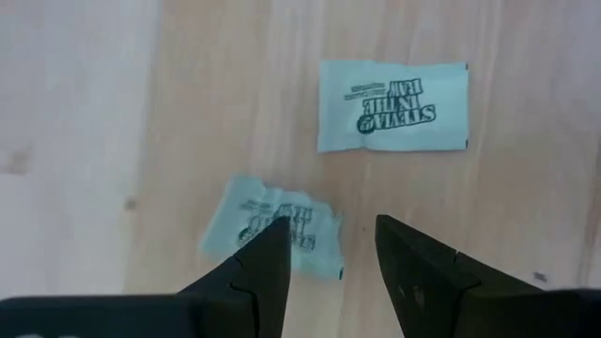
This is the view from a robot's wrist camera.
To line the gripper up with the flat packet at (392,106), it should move 2.6 cm right and 3.8 cm up.
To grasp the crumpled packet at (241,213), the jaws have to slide left.
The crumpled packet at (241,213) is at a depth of 12.7 cm.
